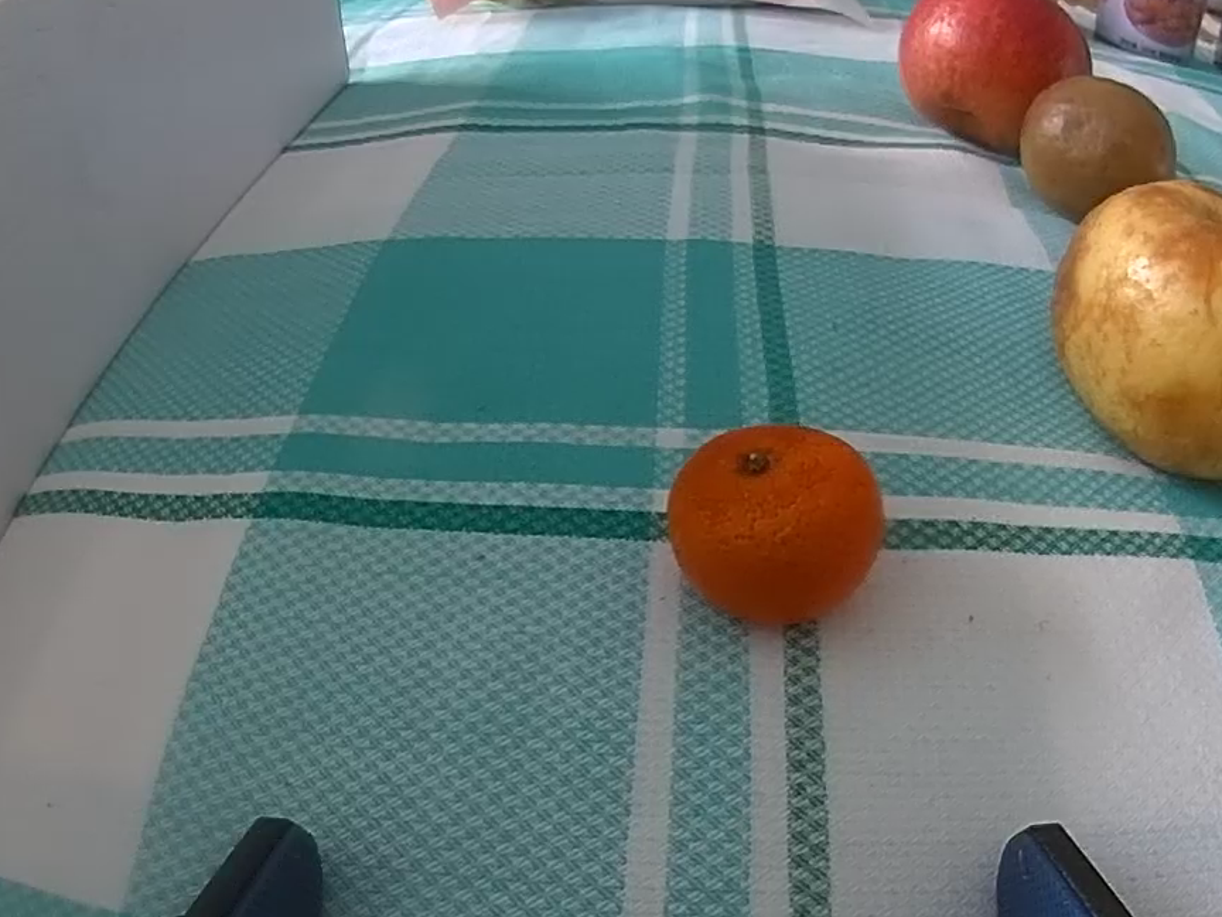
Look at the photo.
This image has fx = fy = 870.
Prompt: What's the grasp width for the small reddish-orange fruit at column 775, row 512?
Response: Just about 0.033 meters.

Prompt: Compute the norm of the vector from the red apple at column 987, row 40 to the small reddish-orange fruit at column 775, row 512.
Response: Best guess: 0.208 meters.

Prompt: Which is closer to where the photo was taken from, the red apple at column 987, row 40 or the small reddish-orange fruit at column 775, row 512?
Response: That's the small reddish-orange fruit.

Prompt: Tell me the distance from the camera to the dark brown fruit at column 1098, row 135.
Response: The dark brown fruit at column 1098, row 135 sits about 0.200 meters away.

